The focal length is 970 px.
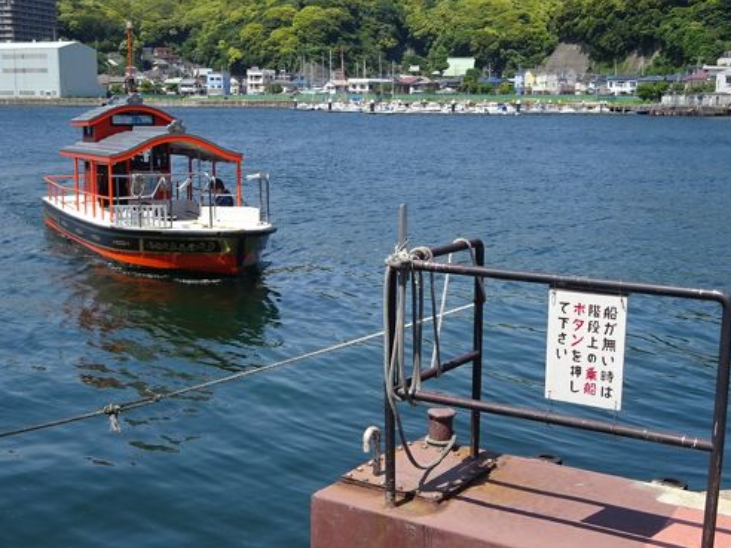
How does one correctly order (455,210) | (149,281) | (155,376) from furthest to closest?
1. (455,210)
2. (149,281)
3. (155,376)

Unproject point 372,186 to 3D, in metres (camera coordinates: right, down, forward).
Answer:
(0.35, -4.64, 51.84)

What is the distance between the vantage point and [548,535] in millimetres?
6072

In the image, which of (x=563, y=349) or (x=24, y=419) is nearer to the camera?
(x=563, y=349)

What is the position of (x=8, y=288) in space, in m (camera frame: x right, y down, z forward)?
(-8.95, 0.37, 24.27)

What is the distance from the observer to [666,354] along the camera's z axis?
18400 millimetres

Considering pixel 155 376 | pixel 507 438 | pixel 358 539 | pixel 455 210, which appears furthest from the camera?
pixel 455 210

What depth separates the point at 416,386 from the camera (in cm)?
664

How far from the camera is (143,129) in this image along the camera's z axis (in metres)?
28.7

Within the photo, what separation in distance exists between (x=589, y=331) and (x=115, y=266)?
70.2ft

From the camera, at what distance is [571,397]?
6.24 meters

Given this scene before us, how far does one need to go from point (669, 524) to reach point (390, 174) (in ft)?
174

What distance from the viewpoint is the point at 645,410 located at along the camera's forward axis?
15.2 meters

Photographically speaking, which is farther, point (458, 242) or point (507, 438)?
point (507, 438)

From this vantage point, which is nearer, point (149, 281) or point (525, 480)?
point (525, 480)

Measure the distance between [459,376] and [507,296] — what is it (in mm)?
5998

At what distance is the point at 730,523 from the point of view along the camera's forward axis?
631 cm

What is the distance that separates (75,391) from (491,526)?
1106 cm

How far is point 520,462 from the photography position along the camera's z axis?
7.45 meters

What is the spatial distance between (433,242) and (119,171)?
35.2 ft

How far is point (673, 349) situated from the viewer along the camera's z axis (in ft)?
61.5

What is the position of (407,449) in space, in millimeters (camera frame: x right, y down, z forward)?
(299, 1238, 6847)

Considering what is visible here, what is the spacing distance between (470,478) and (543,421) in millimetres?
1135
